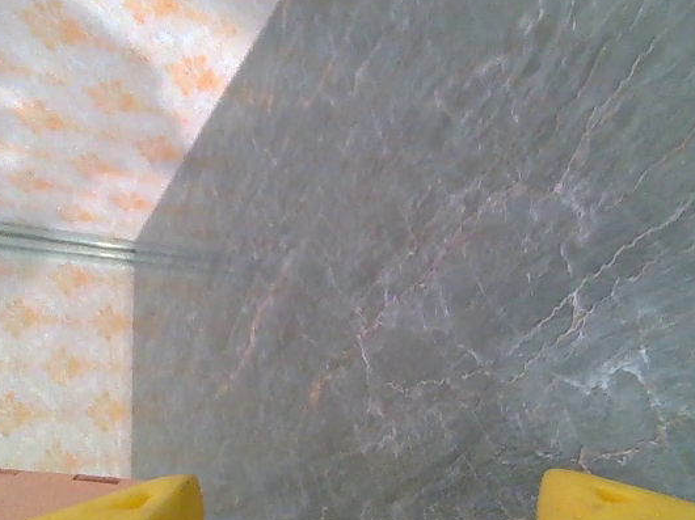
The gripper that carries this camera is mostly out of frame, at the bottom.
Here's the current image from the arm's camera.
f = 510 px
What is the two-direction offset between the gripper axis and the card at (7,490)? Left by 14.5 cm, then down by 8.6 cm.
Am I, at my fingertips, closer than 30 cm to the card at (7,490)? Yep.
